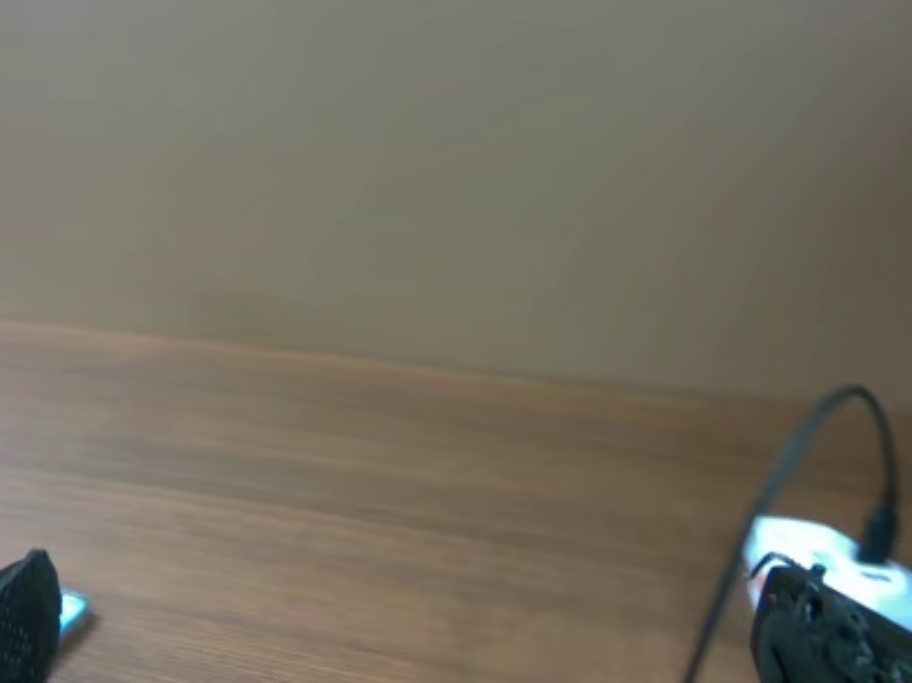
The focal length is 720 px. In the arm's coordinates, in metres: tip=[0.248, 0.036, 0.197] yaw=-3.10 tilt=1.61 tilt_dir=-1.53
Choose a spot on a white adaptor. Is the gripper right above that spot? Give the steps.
White adaptor: at (884, 588)
Going straight down, the gripper lands: below the image
Error right in the image ≈ 0.217 m
Error up in the image ≈ 0.180 m
Image right, in the arm's axes = (cos(yaw), sin(yaw)) = (cos(-3.10), sin(-3.10)) = (-0.999, -0.042)
Image up, in the arm's axes = (-sin(yaw), cos(yaw)) = (0.042, -0.999)
Move = error right * image right + error up * image up = 0.217 * (-0.999, -0.042) + 0.180 * (0.042, -0.999) = (-0.209, -0.189) m
Goal = tip + move = (0.248, 0.036) + (-0.209, -0.189) = (0.039, -0.153) m
Distance to move = sqrt((-0.209)^2 + (-0.189)^2) = 0.282 m
Lined up (within 0.02 m)? 0.282 >= 0.02, so no
